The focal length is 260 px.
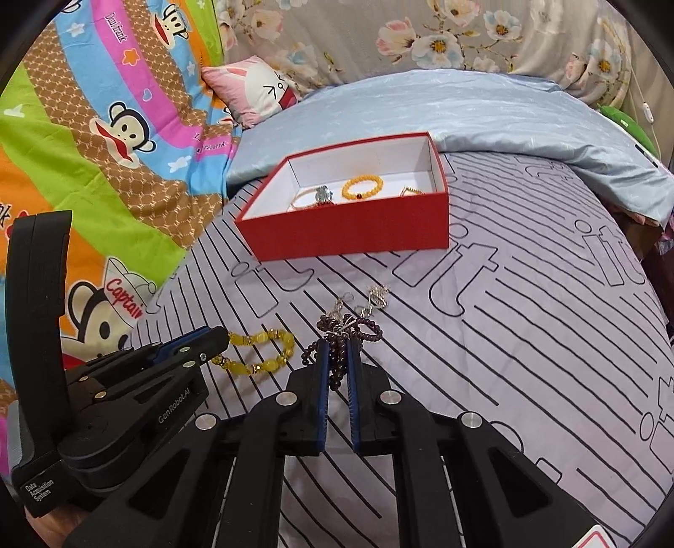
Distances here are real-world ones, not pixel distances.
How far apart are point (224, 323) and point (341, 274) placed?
0.458 feet

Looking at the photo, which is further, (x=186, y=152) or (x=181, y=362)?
(x=186, y=152)

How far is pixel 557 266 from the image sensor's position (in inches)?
7.57

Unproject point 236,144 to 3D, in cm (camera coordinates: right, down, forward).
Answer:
(-30.1, -40.9, 65.1)

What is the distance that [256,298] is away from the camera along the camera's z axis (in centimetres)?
28.1

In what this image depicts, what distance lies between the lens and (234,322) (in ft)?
0.871

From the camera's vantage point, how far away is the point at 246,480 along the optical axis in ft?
0.138

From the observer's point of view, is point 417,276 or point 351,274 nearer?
point 417,276

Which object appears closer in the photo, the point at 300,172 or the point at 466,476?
the point at 466,476

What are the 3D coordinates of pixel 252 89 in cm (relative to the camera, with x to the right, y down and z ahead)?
(-33.1, -75.2, 76.5)

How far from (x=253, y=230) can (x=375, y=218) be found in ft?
0.452

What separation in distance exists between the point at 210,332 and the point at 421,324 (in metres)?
0.163

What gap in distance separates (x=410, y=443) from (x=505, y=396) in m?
0.145

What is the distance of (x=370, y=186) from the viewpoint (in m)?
0.369

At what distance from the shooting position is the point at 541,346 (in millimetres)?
157

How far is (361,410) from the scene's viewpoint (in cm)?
6.9

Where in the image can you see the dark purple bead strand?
(339,345)

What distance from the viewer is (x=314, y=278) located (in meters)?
0.273
